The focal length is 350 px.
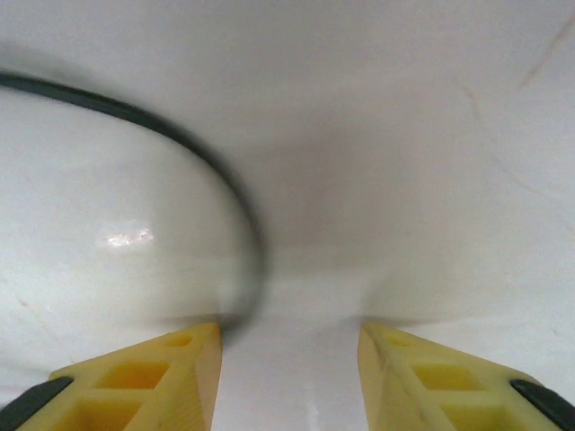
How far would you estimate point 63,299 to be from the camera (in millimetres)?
92

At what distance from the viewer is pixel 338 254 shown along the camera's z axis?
0.279 ft

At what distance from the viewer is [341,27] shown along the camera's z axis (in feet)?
0.200

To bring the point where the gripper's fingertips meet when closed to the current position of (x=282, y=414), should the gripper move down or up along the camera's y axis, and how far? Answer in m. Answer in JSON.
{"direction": "down", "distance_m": 0.033}

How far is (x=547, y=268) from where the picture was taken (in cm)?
8.7

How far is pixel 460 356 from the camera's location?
0.072 meters

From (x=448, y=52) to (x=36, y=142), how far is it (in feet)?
0.267

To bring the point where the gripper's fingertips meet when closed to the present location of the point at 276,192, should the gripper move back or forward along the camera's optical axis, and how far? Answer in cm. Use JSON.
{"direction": "back", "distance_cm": 1.7}

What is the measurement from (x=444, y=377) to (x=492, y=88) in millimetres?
58

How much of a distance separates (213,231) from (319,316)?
37 mm

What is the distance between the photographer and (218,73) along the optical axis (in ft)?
0.212

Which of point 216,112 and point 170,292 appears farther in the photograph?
point 170,292

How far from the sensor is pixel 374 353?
0.080m

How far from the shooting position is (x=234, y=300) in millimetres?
92

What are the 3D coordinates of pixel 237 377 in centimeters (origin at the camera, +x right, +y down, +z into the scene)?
(-1.5, 5.0, 10.8)

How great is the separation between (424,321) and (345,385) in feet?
0.111

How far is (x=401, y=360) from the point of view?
0.071 metres

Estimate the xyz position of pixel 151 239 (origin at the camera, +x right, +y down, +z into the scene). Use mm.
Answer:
(-31, 6, 83)

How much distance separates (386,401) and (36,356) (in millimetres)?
99

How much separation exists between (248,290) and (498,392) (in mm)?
56

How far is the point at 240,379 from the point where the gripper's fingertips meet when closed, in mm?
27

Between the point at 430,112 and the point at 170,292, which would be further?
the point at 170,292

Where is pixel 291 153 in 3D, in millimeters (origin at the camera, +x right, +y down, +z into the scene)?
(1, -13, 72)

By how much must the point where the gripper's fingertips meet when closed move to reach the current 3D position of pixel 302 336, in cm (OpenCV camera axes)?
(0.3, 0.0, 0.5)
